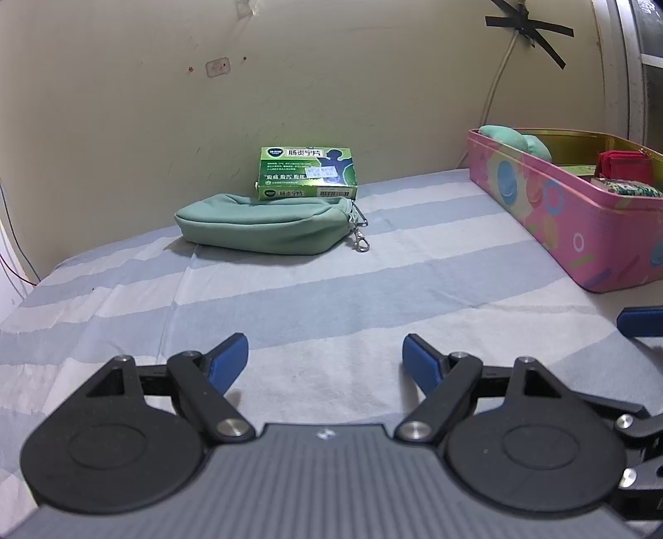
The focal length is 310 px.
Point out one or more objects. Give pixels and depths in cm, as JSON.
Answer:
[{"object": "green box", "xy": [306, 172], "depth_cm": 37.3}, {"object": "striped sheet", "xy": [331, 282], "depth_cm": 22.9}, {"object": "green pouch", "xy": [265, 224], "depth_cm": 27.5}]

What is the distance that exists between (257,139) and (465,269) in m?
0.322

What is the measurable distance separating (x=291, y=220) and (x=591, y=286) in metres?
0.244

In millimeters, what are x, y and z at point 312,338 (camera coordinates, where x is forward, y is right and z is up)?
(183, -7, -41)

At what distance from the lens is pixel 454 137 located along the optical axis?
0.415m

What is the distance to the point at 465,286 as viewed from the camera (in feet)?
0.642

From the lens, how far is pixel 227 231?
29.0 cm

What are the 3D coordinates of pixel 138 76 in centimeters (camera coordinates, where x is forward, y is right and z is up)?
(31.6, -26.3, 27.3)

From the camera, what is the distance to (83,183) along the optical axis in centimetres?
37.9

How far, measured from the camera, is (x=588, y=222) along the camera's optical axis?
0.144m

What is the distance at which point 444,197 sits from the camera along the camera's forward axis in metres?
0.337

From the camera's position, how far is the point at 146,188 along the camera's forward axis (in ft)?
1.333

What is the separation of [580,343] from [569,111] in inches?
20.87

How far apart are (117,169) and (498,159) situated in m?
0.512

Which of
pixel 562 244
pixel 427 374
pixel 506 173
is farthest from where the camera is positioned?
pixel 506 173

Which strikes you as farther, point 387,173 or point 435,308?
point 387,173

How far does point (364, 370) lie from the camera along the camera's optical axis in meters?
0.156
